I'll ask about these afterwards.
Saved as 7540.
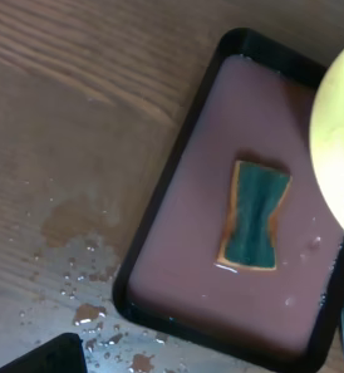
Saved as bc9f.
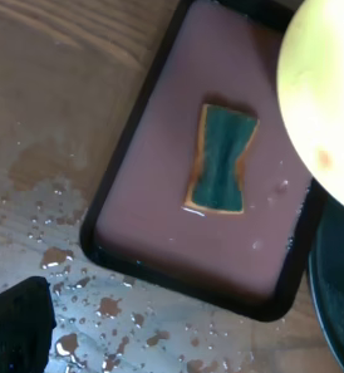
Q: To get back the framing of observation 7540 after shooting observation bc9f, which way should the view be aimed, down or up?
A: Up.
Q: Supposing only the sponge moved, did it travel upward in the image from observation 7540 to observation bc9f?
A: Yes.
